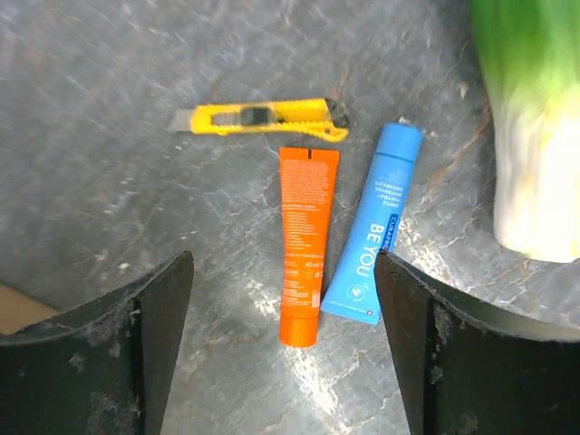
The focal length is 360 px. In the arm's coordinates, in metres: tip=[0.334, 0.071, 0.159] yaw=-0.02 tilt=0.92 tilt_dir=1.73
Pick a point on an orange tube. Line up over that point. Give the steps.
Orange tube: pixel (304, 246)
Spot straight below the gripper: (319, 244)
Offset right in the picture ≈ -0.010 m
Offset up in the picture ≈ 0.000 m
Picture right, in the arm's axes = (cos(yaw), sin(yaw)) = (cos(-0.02), sin(-0.02)) = (1.000, -0.020)
Picture up, in the arm's axes = (-sin(yaw), cos(yaw)) = (0.020, 1.000)
Move = offset right · picture right + offset up · picture up = -0.010 · (1.000, -0.020) + 0.000 · (0.020, 1.000) = (-0.010, 0.000) m
Target = tip + move = (0.334, 0.071) + (-0.010, 0.000) = (0.324, 0.071) m
Distance to move = √((-0.010)² + 0.000²) = 0.010 m
Lined up already (within 0.02 m)? 0.010 < 0.02, so yes
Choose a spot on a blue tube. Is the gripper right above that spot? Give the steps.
Blue tube: pixel (373, 236)
Spot straight below the gripper: (319, 244)
Offset right in the picture ≈ 0.039 m
Offset up in the picture ≈ 0.006 m
Picture right, in the arm's axes = (cos(yaw), sin(yaw)) = (cos(-0.02), sin(-0.02)) = (1.000, -0.020)
Picture up, in the arm's axes = (-sin(yaw), cos(yaw)) = (0.020, 1.000)
Move = offset right · picture right + offset up · picture up = 0.039 · (1.000, -0.020) + 0.006 · (0.020, 1.000) = (0.039, 0.005) m
Target = tip + move = (0.334, 0.071) + (0.039, 0.005) = (0.373, 0.076) m
Distance to move = √(0.039² + 0.005²) = 0.039 m
Lined up (within 0.02 m)? 0.039 ≥ 0.02, so no
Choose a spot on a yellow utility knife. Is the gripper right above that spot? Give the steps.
Yellow utility knife: pixel (262, 118)
Spot straight below the gripper: (319, 244)
Offset right in the picture ≈ -0.046 m
Offset up in the picture ≈ 0.101 m
Picture right, in the arm's axes = (cos(yaw), sin(yaw)) = (cos(-0.02), sin(-0.02)) = (1.000, -0.020)
Picture up, in the arm's axes = (-sin(yaw), cos(yaw)) = (0.020, 1.000)
Move = offset right · picture right + offset up · picture up = -0.046 · (1.000, -0.020) + 0.101 · (0.020, 1.000) = (-0.044, 0.102) m
Target = tip + move = (0.334, 0.071) + (-0.044, 0.102) = (0.290, 0.173) m
Distance to move = √((-0.044)² + 0.102²) = 0.111 m
Lined up (within 0.02 m)? 0.111 ≥ 0.02, so no
